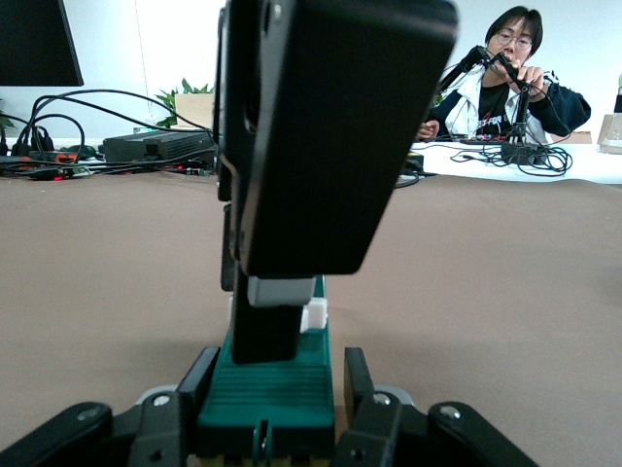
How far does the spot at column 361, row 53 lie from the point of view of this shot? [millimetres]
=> I'd estimate 70 millimetres.
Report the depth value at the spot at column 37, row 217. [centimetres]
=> I'd estimate 41.2 centimetres.
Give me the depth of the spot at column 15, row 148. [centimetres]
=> The spot at column 15, row 148 sits about 67.6 centimetres away.
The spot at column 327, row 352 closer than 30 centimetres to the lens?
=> yes
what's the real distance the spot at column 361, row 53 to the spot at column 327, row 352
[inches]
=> About 4.2 inches apart.
